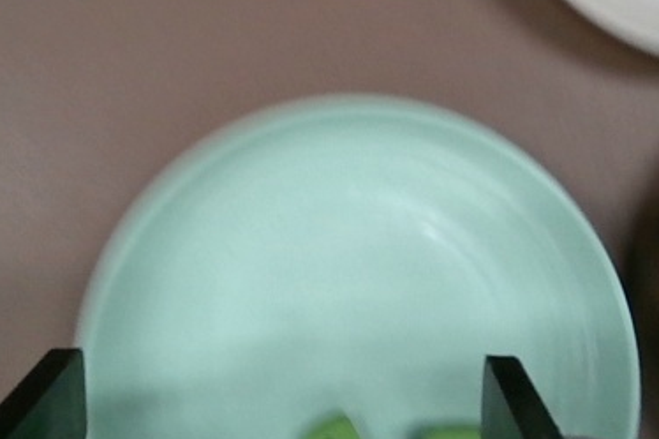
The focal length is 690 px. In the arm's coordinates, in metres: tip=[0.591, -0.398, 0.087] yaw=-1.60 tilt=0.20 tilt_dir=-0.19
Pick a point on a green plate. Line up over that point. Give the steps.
Green plate: pixel (358, 261)
Going straight down, the gripper lands at: (293, 328)
Gap right in the picture ≈ 0.024 m
Gap up in the picture ≈ 0.023 m
Picture right, in the arm's axes = (cos(yaw), sin(yaw)) = (cos(-1.60), sin(-1.60)) = (-0.029, -1.000)
Picture up, in the arm's axes = (-sin(yaw), cos(yaw)) = (1.000, -0.029)
Move = gap right × picture right + gap up × picture up = 0.024 × (-0.029, -1.000) + 0.023 × (1.000, -0.029) = (0.022, -0.025) m
Goal = tip + move = (0.591, -0.398) + (0.022, -0.025) = (0.613, -0.423) m
Distance to move = √(0.022² + (-0.025)²) = 0.033 m
Already lined up (within 0.02 m)? 0.033 ≥ 0.02, so no
